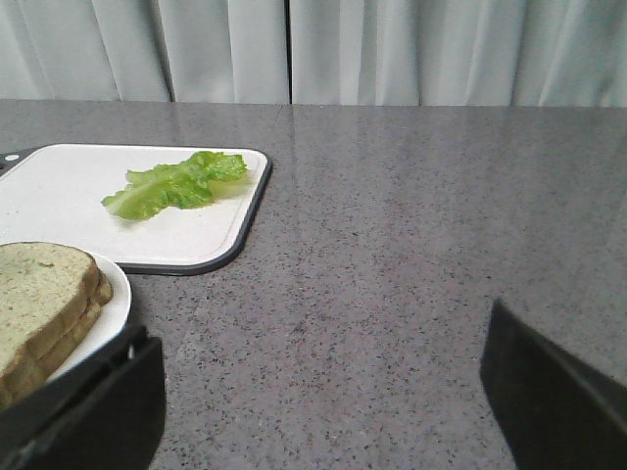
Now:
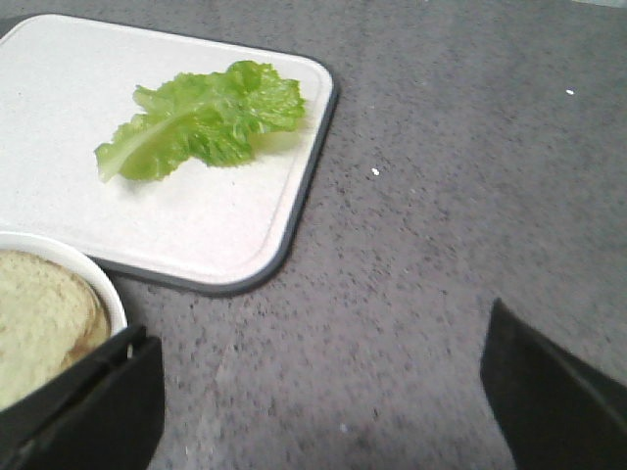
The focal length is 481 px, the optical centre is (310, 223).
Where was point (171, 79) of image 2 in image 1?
[152, 168]
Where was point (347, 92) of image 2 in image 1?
[278, 165]
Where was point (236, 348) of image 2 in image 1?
[208, 297]
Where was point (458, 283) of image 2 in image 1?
[360, 250]
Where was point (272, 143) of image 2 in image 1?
[226, 192]
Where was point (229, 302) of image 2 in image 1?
[201, 276]
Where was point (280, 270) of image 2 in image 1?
[236, 257]
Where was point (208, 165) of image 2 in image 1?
[181, 209]
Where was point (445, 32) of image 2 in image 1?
[344, 130]
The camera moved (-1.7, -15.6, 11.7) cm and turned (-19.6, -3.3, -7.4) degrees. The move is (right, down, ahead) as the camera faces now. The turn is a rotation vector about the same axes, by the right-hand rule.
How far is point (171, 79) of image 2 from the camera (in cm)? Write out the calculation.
Match in image 1: (152, 168)
Lens distortion: small
Without the rotation = (152, 168) rotated by (19.6, 3.3, 7.4) degrees = (187, -31)
Disparity in y = -31 - 79 = -110 px
Pixels from centre = -31 - 223 = -254 px
Depth = (focal length × move down - pixels from centre × move ahead) / disparity = (481 × (-15.6) - (-254) × 11.7) / (-110) = (-7503.6 - (-2971.8)) / (-110) = -4531.8 / (-110) = 41.2 cm
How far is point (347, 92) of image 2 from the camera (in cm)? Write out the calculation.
Match in image 1: (278, 165)
Lens distortion: small
Without the rotation = (278, 165) rotated by (19.6, 3.3, 7.4) degrees = (324, -18)
Disparity in y = -18 - 92 = -110 px
Pixels from centre = -18 - 223 = -241 px
Depth = (focal length × move down - pixels from centre × move ahead) / disparity = (481 × (-15.6) - (-241) × 11.7) / (-110) = (-7503.6 - (-2819.7)) / (-110) = -4683.9 / (-110) = 42.6 cm
